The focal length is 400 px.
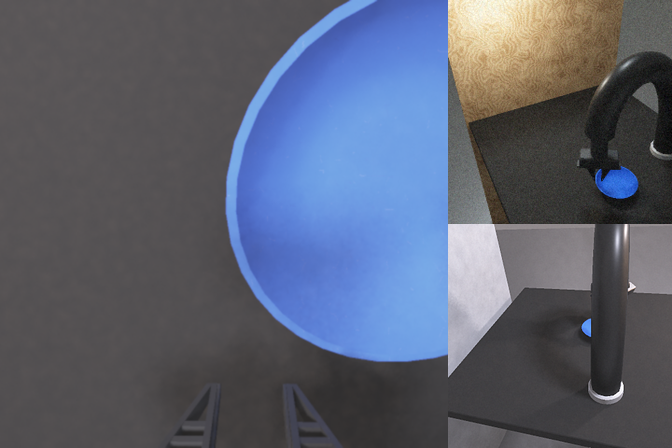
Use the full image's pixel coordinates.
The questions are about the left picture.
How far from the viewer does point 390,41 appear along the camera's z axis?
0.12 m

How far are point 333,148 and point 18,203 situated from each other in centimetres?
11.8

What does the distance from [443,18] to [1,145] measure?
15.0 centimetres

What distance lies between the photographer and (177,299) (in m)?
0.17

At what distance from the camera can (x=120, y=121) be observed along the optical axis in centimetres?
14.4

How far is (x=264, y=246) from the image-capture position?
0.14 metres

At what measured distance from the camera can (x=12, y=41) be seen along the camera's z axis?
0.14m

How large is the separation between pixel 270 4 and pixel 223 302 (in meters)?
0.11

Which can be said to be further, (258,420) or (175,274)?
(258,420)

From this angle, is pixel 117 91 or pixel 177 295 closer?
pixel 117 91

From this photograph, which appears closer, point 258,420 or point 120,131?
point 120,131

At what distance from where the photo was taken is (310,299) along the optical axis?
0.490 feet

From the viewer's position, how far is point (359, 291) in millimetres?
156

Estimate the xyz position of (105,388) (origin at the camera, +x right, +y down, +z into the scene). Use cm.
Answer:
(-5.5, 7.6, 19.1)

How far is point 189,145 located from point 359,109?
61mm

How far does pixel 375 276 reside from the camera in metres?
0.16

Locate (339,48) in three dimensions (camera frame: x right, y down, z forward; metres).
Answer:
(0.034, -0.051, 0.117)

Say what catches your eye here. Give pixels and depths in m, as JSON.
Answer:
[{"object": "bowl", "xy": [400, 177], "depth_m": 0.145}]
